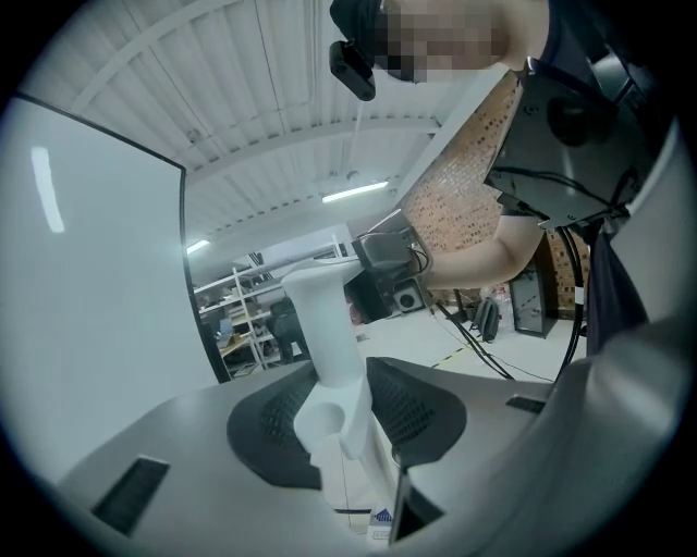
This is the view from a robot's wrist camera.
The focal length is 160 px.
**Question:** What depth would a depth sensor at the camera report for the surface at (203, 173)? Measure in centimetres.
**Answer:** 140 cm

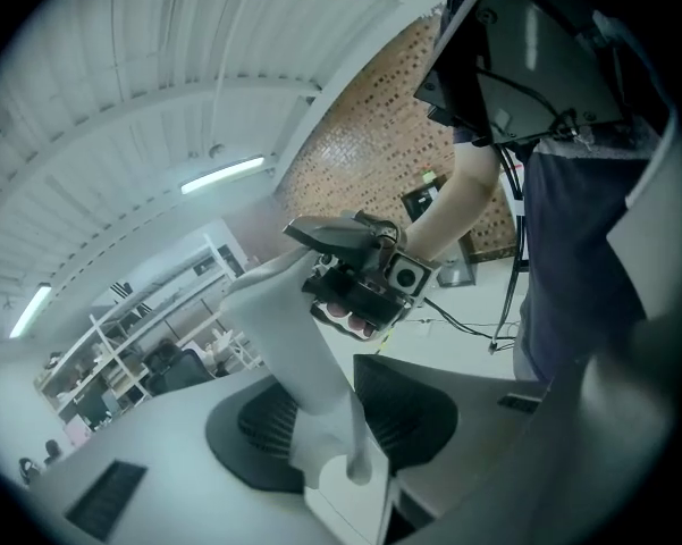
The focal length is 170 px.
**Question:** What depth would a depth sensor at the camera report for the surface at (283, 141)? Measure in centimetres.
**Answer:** 240 cm

